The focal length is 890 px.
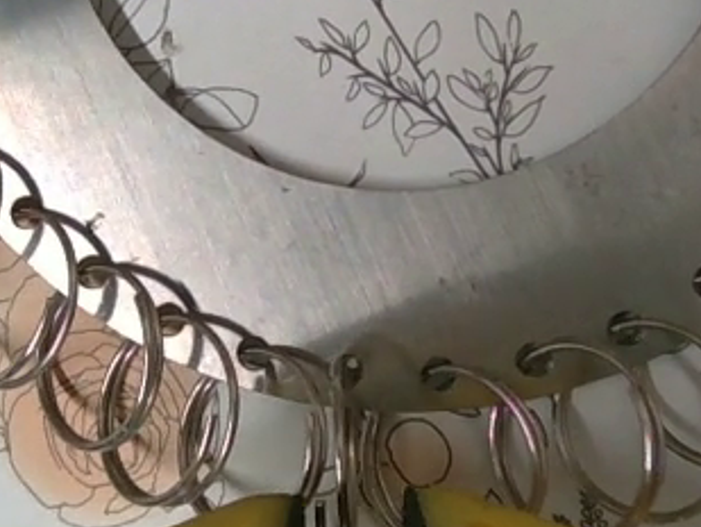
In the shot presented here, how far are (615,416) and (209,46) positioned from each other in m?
0.069

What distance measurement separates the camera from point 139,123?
0.114m

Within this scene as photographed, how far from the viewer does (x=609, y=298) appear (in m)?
0.110

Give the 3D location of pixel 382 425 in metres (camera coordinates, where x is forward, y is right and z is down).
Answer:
(0.114, 0.004, 0.020)

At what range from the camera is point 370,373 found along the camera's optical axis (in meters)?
0.113

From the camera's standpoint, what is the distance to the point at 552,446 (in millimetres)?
112

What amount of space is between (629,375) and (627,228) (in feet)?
0.059

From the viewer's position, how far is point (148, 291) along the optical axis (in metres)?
0.115

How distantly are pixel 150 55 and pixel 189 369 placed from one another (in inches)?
1.61

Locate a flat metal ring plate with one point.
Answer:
(566,221)

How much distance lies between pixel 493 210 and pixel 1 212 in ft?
0.210

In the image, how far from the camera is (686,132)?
108 mm

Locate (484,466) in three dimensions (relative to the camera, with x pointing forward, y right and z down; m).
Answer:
(0.113, 0.017, 0.025)

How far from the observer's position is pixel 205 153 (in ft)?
0.372

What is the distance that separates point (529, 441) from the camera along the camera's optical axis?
0.112 meters
